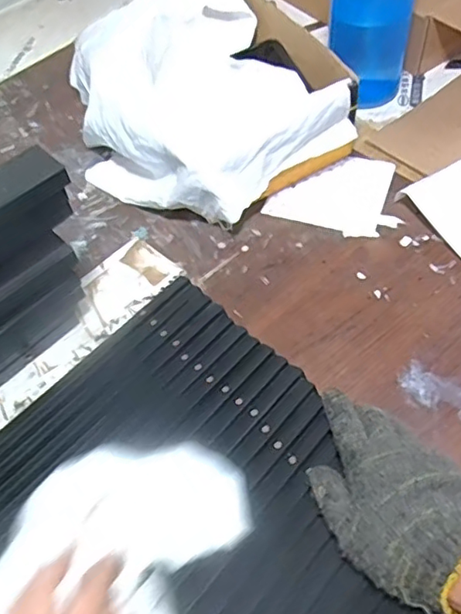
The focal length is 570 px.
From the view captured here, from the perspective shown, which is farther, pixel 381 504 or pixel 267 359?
pixel 267 359

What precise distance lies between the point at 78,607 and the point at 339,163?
0.554 m

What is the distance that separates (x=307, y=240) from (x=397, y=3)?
0.323 meters

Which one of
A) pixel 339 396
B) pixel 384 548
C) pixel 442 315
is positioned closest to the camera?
pixel 384 548

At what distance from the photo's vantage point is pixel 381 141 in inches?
29.15

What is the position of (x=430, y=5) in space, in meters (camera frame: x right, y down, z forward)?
(0.314, -0.474, 0.896)

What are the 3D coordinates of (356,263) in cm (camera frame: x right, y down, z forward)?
(13.4, -4.6, 60.4)

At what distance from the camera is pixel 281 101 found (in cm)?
63.5

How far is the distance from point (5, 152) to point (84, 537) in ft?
1.779

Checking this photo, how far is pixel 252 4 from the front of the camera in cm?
74.7

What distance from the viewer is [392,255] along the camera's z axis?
1.996 ft

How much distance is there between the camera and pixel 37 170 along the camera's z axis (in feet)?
1.364

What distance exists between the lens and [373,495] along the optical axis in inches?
14.87

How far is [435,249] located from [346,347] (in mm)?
162

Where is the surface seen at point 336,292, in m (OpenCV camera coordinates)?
(0.108, -0.015, 0.583)

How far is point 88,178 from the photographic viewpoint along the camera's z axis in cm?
71.3

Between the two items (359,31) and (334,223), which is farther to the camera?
(359,31)

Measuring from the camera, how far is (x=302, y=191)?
675 millimetres

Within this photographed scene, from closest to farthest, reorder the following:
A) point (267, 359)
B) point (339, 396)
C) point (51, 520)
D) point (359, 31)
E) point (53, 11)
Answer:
point (51, 520) < point (339, 396) < point (267, 359) < point (359, 31) < point (53, 11)

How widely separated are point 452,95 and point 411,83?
0.202 feet

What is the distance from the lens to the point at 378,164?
2.269ft

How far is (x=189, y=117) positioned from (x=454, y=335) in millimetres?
357

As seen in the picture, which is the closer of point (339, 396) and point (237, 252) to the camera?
point (339, 396)
